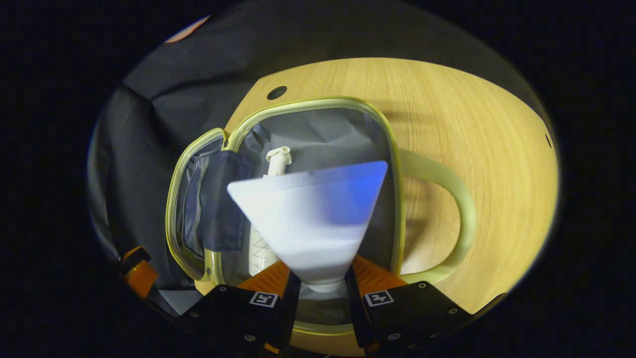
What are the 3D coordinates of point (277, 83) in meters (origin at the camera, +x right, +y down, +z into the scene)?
(-0.106, -0.290, 0.320)

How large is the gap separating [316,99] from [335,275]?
0.20m

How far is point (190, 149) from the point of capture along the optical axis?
0.25 m

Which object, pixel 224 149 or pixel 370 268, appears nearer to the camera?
pixel 370 268

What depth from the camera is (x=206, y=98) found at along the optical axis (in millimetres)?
360

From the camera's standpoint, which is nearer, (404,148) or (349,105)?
(349,105)

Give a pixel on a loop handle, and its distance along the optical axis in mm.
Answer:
[447,199], 149 mm

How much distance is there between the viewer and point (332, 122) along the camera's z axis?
0.576ft

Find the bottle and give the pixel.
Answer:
[263,248]

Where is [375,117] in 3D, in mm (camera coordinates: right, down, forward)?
(58, -78, 145)

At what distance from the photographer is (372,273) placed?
3.63 inches

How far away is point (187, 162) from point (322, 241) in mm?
352

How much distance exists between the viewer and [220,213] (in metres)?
0.16

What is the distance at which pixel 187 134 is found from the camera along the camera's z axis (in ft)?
1.37

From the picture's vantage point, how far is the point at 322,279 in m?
0.10

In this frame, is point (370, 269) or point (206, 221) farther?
point (206, 221)

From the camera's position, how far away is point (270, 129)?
0.21 metres

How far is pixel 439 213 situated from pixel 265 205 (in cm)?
19.5

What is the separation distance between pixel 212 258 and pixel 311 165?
18.3cm
